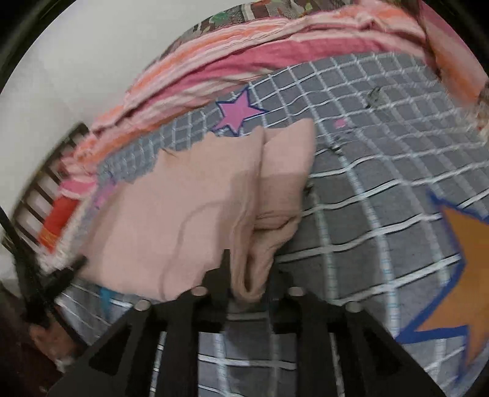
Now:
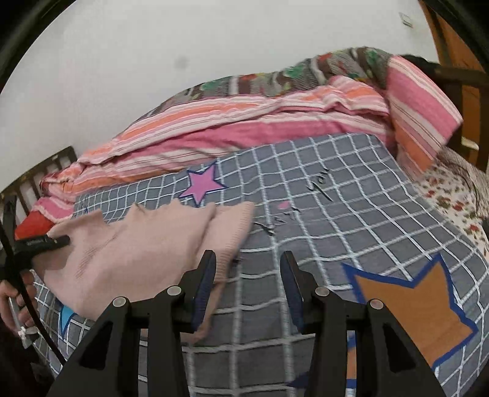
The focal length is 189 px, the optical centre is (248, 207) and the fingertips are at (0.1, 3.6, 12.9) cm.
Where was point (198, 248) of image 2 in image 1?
[259, 177]
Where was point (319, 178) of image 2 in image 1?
[372, 95]
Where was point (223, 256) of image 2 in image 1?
[293, 184]
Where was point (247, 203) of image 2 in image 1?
[304, 120]
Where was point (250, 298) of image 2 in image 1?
[337, 234]
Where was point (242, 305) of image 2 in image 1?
[331, 245]
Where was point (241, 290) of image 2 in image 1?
[325, 225]
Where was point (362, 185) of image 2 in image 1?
[418, 105]
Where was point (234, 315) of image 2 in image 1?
[325, 260]
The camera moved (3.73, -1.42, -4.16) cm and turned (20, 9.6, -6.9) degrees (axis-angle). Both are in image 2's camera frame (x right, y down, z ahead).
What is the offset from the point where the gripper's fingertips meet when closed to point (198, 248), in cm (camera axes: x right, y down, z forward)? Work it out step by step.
In image 1: (259, 177)
Lens distortion: too large to triangulate
Depth by eye ≈ 22.7 cm
Right of the camera ≈ -6.2 cm
Down from the camera ≈ 5.0 cm
From the fingertips = (right, down, depth) - fingertips = (-6.2, 5.0, 22.7) - (0.1, 3.6, 12.9) = (-6.3, 1.4, 9.8) cm
Between the fingers? no
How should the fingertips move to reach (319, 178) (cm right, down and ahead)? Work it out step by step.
In image 1: (372, 95)
Lens distortion: too large to triangulate
Depth by eye ≈ 32.6 cm
Right of the camera ≈ 13.0 cm
Down from the camera ≈ -5.4 cm
From the fingertips = (right, down, depth) - fingertips = (13.0, -5.4, 32.6) - (0.1, 3.6, 12.9) = (12.9, -9.0, 19.7) cm
Between the fingers? no
